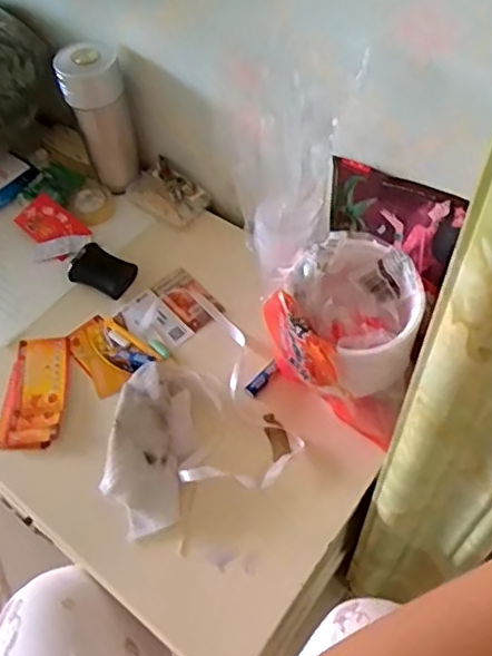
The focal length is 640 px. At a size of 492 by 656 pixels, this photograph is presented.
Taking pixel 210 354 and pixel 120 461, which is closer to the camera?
pixel 120 461

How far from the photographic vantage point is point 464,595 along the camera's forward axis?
0.849ft

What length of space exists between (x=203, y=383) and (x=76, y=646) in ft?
0.834

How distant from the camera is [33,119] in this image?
780 millimetres

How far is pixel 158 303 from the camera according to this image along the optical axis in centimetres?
71.5

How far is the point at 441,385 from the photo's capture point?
38.8cm

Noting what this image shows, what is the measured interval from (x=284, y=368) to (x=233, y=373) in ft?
0.173

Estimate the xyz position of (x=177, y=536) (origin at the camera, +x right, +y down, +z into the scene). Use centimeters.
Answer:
(-6.2, 18.6, 58.6)

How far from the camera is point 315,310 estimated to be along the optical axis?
1.881 ft

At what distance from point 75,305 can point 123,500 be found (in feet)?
0.817

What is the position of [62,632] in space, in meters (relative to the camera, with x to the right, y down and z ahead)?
(-0.152, 0.250, 0.540)

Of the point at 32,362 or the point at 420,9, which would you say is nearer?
the point at 420,9

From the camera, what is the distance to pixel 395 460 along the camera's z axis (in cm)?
50.6

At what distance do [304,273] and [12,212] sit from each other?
1.403 ft

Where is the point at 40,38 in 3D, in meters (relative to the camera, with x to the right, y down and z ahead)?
(-0.263, -0.371, 0.784)

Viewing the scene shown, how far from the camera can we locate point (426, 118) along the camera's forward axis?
1.714 ft

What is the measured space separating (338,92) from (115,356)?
349 mm

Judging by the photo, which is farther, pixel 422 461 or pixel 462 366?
pixel 422 461

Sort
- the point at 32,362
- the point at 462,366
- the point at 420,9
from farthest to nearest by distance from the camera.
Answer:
the point at 32,362
the point at 420,9
the point at 462,366

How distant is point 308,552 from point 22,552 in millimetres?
507

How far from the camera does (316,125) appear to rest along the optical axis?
21.26 inches

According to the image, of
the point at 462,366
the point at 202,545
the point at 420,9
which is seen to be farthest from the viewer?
the point at 202,545

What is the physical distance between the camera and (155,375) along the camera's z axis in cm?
63.4
